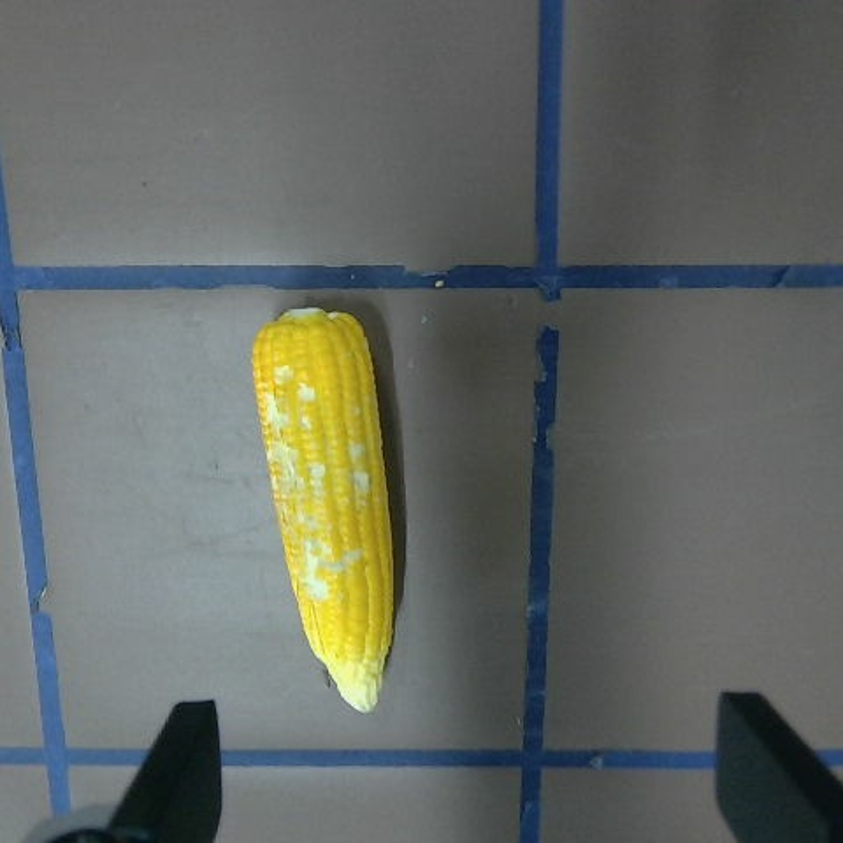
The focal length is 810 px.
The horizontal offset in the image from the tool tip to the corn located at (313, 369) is 5 cm to the left.
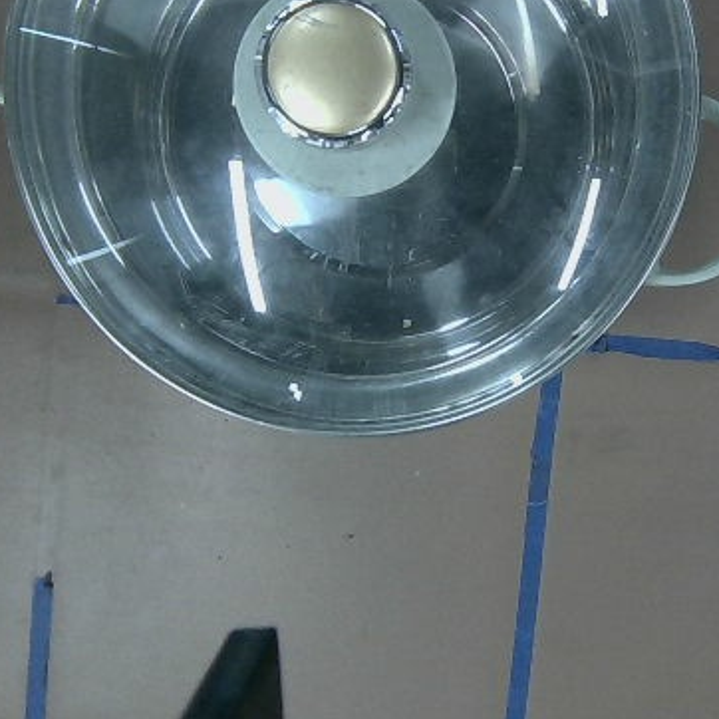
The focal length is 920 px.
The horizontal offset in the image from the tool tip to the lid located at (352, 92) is 5 cm to the left.
